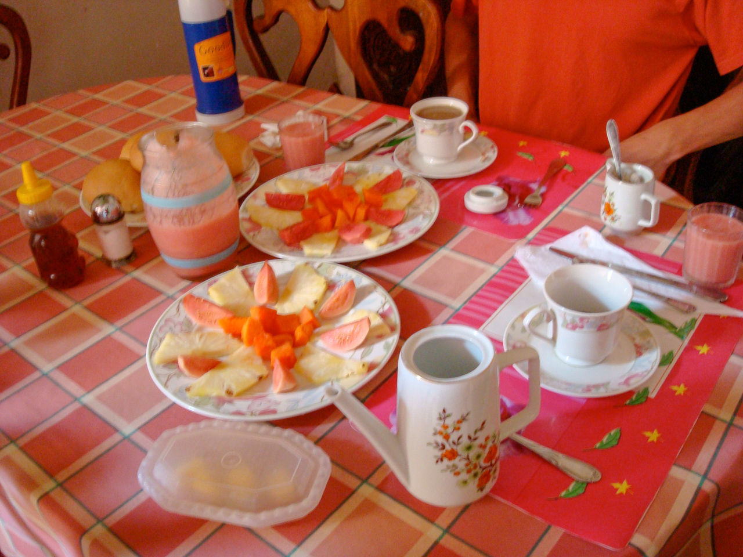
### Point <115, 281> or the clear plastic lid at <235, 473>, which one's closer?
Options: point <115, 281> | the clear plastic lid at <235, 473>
the clear plastic lid at <235, 473>

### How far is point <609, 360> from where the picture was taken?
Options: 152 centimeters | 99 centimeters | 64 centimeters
99 centimeters

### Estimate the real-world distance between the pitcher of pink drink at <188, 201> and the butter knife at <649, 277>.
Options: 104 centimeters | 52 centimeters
52 centimeters

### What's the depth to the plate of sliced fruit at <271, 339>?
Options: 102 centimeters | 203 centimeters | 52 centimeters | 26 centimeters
102 centimeters

